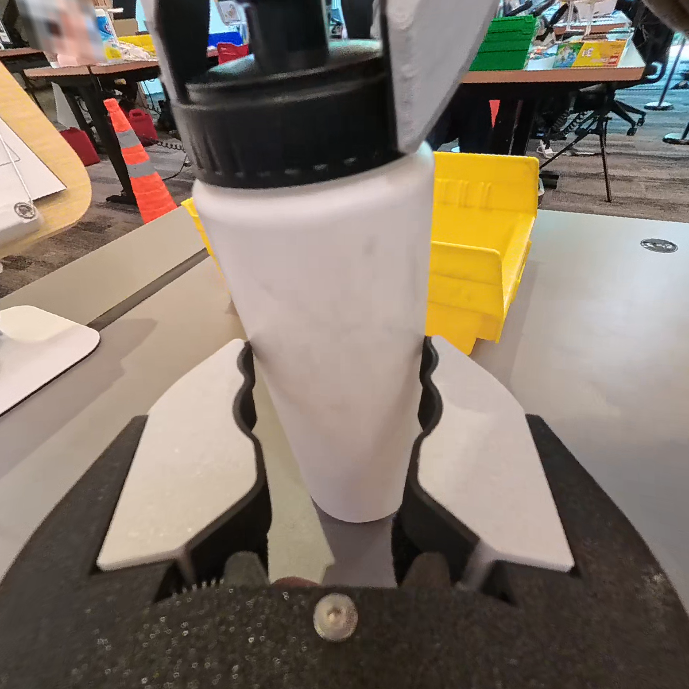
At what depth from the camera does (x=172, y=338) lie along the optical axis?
35.1 centimetres

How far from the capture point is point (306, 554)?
192 millimetres

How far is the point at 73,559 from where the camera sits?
0.06 metres

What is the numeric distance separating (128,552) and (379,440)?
0.332ft

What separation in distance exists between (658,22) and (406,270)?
3973 millimetres

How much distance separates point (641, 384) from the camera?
0.889 ft

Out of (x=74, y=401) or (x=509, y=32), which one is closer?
(x=74, y=401)

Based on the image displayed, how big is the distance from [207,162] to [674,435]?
0.31m

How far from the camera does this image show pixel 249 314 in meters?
0.11

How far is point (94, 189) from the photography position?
3023mm

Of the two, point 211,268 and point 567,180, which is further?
point 567,180

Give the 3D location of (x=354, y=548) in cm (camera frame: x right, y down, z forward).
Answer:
(0.6, 11.6, 19.3)

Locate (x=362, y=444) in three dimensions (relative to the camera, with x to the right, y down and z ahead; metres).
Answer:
(0.007, 0.042, 0.143)

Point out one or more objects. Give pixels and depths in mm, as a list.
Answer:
- grey worktop (634, 358): 293 mm

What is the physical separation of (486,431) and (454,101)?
1990 mm

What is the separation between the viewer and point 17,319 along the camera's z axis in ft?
1.28

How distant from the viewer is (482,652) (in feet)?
0.14

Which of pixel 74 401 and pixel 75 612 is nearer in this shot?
pixel 75 612
